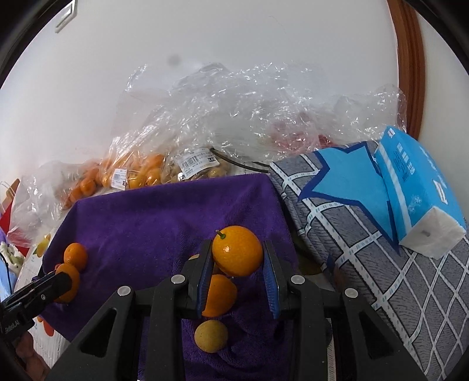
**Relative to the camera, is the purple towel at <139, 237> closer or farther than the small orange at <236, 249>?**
Farther

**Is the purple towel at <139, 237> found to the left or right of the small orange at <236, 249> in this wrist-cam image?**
Left

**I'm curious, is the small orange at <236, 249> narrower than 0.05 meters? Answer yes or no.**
Yes

